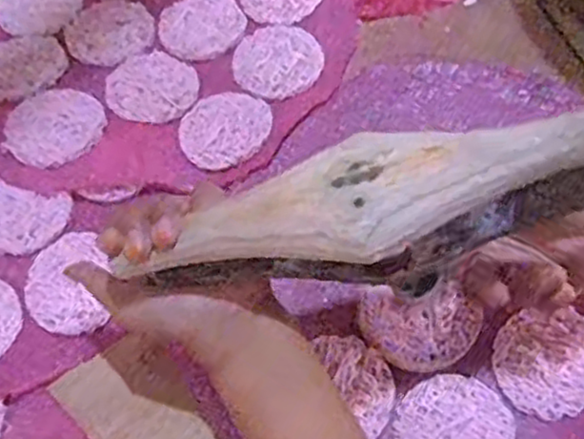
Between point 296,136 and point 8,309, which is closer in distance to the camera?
point 8,309

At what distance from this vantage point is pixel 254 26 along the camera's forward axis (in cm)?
66.1

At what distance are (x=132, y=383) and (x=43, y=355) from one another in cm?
6.9

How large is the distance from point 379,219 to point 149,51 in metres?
0.378

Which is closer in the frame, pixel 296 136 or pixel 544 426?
pixel 544 426

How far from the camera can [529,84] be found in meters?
0.603

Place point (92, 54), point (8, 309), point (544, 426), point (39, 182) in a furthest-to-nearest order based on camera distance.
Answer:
point (92, 54) > point (39, 182) > point (8, 309) > point (544, 426)

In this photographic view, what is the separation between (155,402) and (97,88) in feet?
0.927

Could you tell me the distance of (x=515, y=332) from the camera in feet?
1.622

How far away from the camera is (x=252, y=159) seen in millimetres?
593

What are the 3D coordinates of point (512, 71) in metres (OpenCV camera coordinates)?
(0.185, -0.125, 0.611)

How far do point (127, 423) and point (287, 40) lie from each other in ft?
1.133

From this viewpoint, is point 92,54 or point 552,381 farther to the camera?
point 92,54

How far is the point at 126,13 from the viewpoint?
0.685 metres

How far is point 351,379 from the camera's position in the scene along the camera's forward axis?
488mm

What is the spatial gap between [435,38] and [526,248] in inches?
10.16

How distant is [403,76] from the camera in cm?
61.8

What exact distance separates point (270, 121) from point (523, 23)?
9.43 inches

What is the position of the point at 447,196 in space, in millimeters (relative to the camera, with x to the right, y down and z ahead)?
(75, -11, 351)

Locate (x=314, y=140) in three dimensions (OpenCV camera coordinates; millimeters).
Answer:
(19, -64, 596)

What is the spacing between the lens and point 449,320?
0.504 meters

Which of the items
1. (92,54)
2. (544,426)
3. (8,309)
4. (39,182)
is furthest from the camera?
(92,54)

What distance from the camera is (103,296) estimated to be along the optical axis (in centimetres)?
45.5
